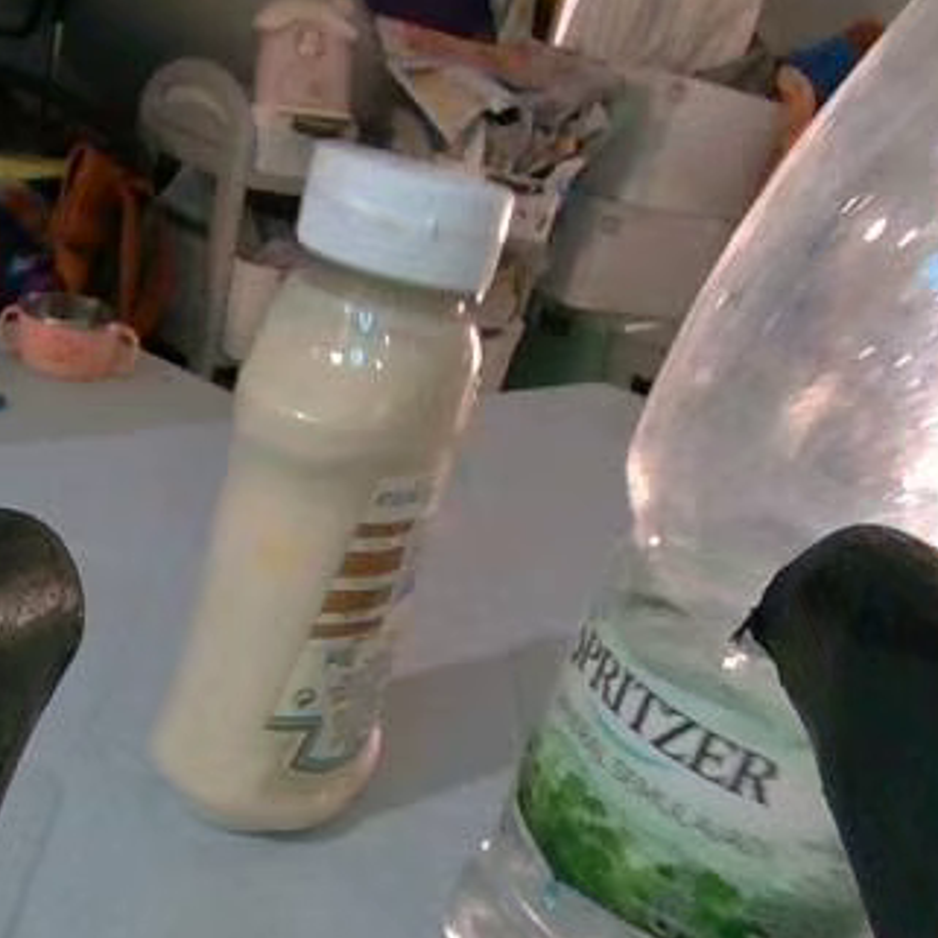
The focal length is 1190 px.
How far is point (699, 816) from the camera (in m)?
0.16
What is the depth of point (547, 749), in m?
0.19
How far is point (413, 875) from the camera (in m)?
0.25
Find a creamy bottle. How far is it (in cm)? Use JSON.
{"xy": [340, 527], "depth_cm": 21.8}
